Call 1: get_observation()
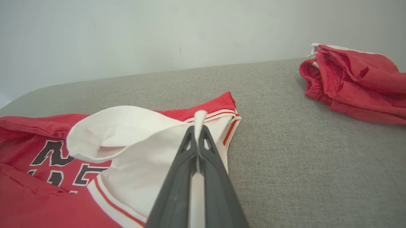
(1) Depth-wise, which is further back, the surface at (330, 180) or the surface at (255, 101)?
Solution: surface at (255, 101)
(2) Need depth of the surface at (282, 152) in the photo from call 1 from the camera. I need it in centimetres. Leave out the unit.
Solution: 16.8
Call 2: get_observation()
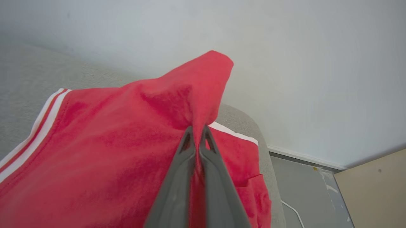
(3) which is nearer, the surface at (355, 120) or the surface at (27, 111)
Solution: surface at (27, 111)
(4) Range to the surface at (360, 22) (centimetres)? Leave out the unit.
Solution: 29.8
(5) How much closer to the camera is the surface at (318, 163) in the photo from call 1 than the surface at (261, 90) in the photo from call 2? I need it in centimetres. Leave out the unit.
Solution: 28.3
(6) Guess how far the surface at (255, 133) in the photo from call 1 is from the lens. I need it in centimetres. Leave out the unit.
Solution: 19.1
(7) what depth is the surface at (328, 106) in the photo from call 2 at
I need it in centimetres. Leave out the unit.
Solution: 45.9
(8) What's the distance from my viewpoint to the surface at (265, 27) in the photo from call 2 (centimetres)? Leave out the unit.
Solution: 32.3
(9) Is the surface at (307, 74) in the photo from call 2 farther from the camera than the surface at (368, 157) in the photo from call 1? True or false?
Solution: True.
